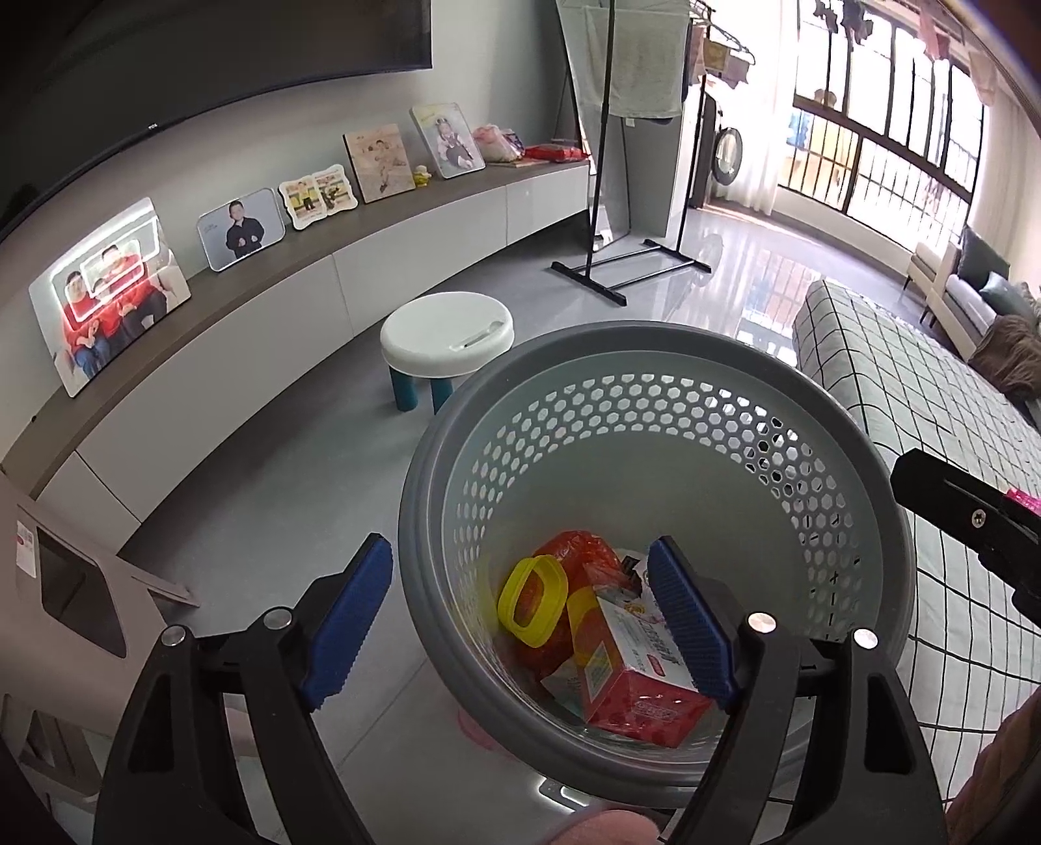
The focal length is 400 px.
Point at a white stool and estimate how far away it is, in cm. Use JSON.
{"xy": [447, 335], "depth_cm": 68.8}
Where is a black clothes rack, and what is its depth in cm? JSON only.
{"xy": [619, 260], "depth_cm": 142.7}
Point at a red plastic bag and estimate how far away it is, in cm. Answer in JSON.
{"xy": [576, 553], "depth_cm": 33.2}
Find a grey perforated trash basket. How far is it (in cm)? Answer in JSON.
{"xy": [658, 364], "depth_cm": 25.8}
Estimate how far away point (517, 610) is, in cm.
27.4
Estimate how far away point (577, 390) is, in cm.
26.1
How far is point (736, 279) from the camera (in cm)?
144.8
